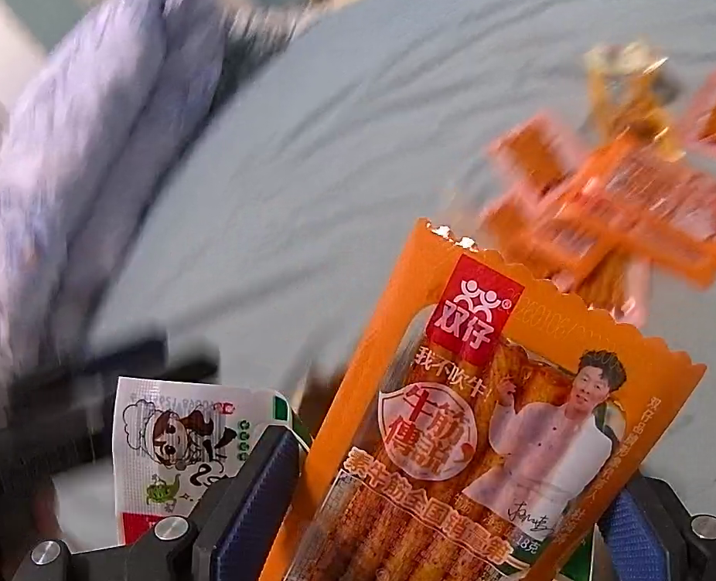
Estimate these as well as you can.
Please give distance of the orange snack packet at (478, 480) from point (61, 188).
0.849 m

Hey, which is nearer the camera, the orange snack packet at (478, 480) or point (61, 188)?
the orange snack packet at (478, 480)

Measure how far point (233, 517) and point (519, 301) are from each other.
0.065 m

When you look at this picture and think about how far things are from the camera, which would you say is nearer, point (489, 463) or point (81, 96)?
point (489, 463)

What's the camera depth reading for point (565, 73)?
0.386 m

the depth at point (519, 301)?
0.084 m

